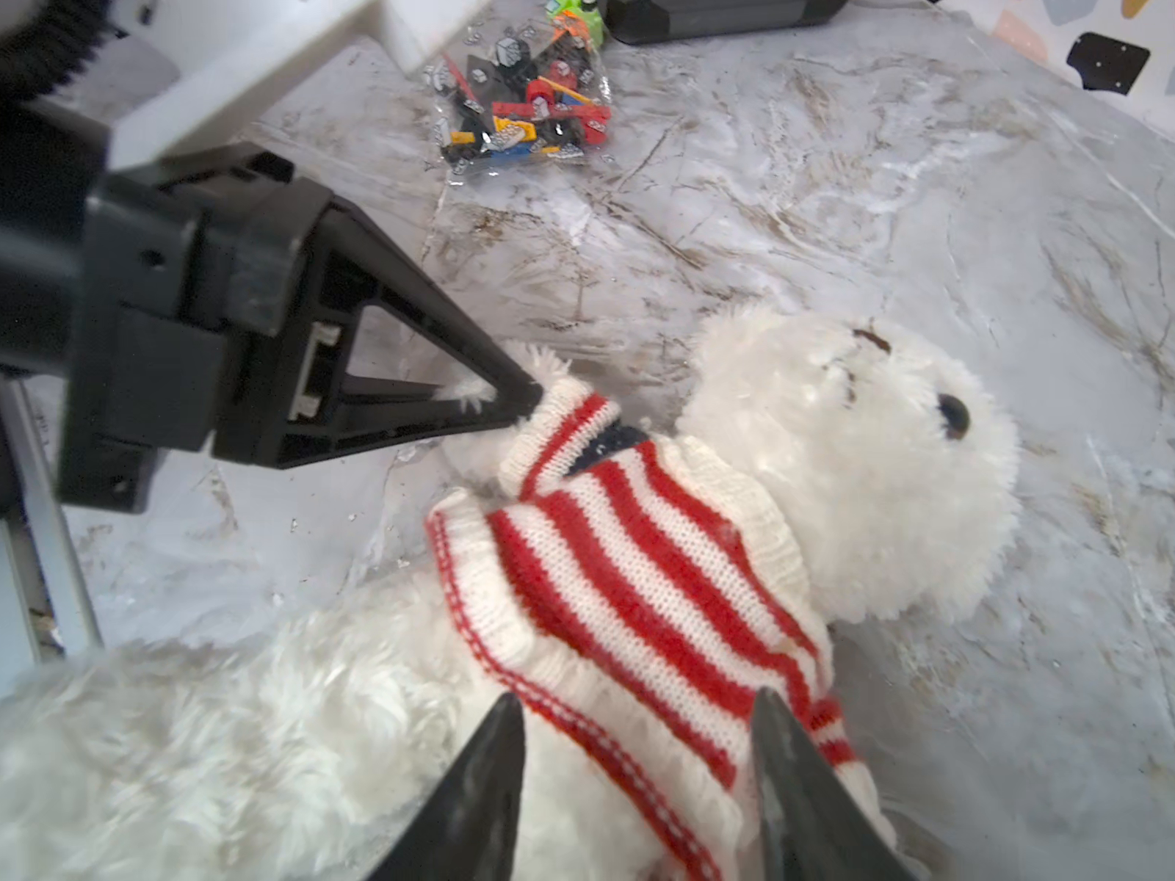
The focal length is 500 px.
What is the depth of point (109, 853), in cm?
10.4
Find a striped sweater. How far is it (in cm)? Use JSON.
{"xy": [628, 589], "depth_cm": 13.5}
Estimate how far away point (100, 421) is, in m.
0.10
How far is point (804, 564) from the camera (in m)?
0.15
